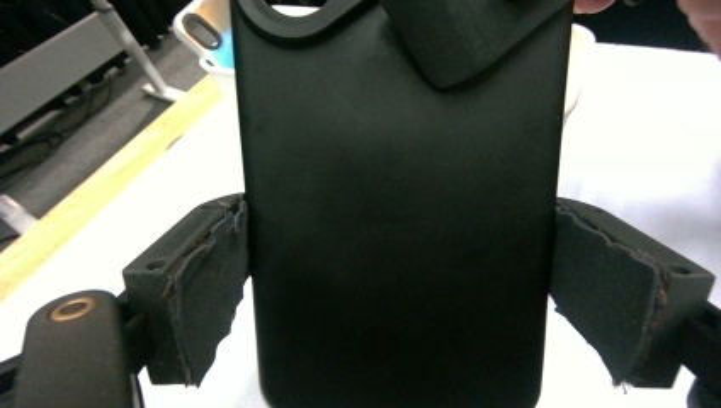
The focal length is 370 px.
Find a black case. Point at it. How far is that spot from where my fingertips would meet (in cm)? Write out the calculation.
Where the fingertips would meet: pixel (392, 229), depth ≈ 11.4 cm
Black case: pixel (402, 140), depth ≈ 8.0 cm
Forward = object depth − fingertip depth = 8.0 − 11.4 = -3.4 cm
Right of the fingertips ≈ -0.1 cm
Down from the fingertips ≈ -2.1 cm
Total distance = √(forward² + right² + down²) = √((-3.4)² + (-0.1)² + (-2.1)²) = 4.0 cm
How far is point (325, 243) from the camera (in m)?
0.084
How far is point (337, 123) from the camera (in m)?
0.081
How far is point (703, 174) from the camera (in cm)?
26.2
